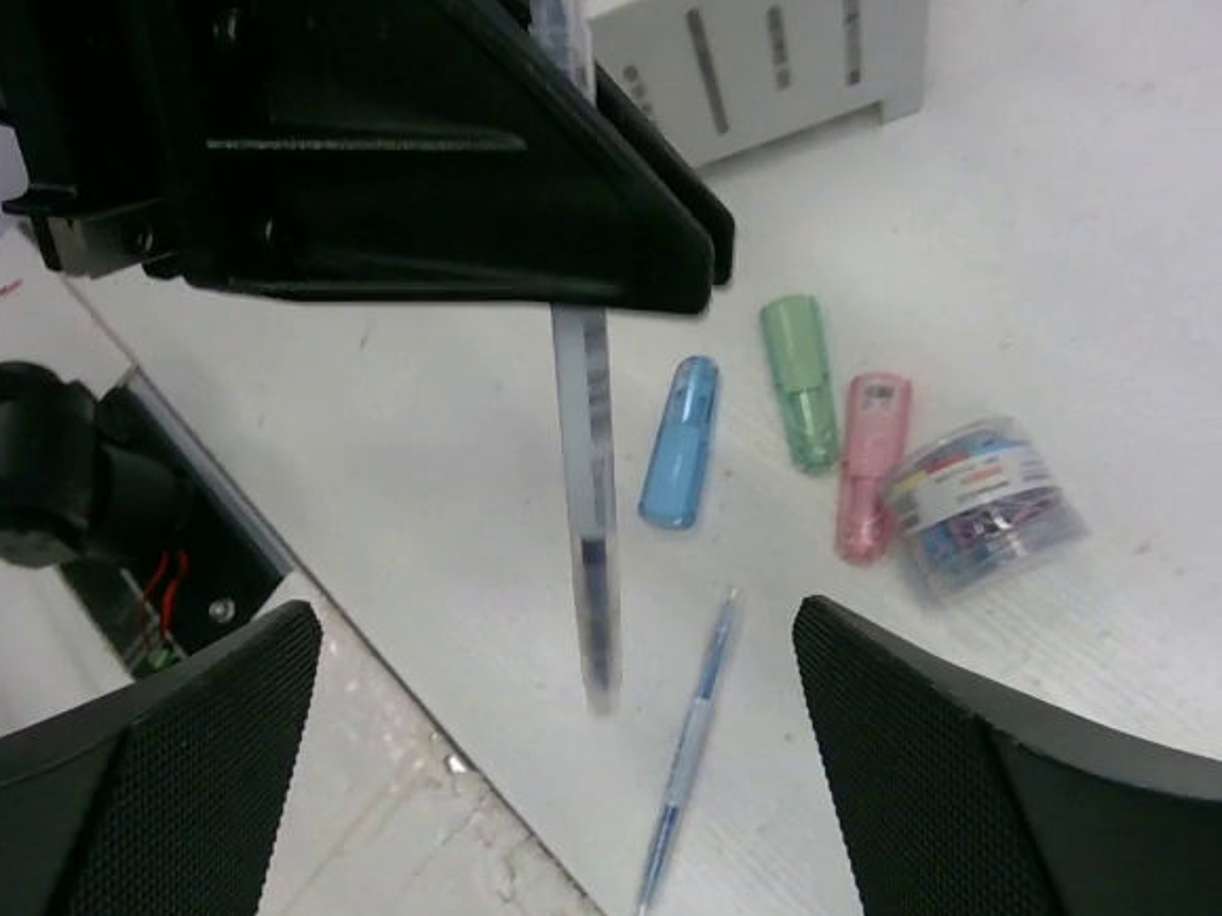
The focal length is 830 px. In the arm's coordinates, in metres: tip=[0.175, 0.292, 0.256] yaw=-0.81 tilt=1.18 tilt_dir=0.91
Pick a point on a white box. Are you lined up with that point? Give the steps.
White box: at (779, 55)
Where the gripper would land, going straight down: (756, 681)
Gap right in the picture ≈ 0.039 m
Gap up in the picture ≈ 0.258 m
Picture right, in the arm's axes = (cos(yaw), sin(yaw)) = (cos(-0.81), sin(-0.81)) = (0.689, -0.724)
Picture up, in the arm's axes = (-sin(yaw), cos(yaw)) = (0.724, 0.689)
Move = gap right * picture right + gap up * picture up = 0.039 * (0.689, -0.724) + 0.258 * (0.724, 0.689) = (0.214, 0.150) m
Goal = tip + move = (0.175, 0.292) + (0.214, 0.150) = (0.389, 0.442) m
Distance to move = sqrt(0.214^2 + 0.150^2) = 0.261 m
Lined up (within 0.02 m)? 0.261 >= 0.02, so no
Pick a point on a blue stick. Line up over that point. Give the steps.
Blue stick: at (678, 442)
Where the gripper would land, going straight down: (756, 681)
Gap right in the picture ≈ -0.027 m
Gap up in the picture ≈ 0.110 m
Picture right, in the arm's axes = (cos(yaw), sin(yaw)) = (cos(-0.81), sin(-0.81)) = (0.689, -0.724)
Picture up, in the arm's axes = (-sin(yaw), cos(yaw)) = (0.724, 0.689)
Move = gap right * picture right + gap up * picture up = -0.027 * (0.689, -0.724) + 0.110 * (0.724, 0.689) = (0.061, 0.095) m
Goal = tip + move = (0.175, 0.292) + (0.061, 0.095) = (0.236, 0.387) m
Distance to move = sqrt(0.061^2 + 0.095^2) = 0.113 m
Lined up before the move (within 0.02 m)? 0.113 >= 0.02, so no
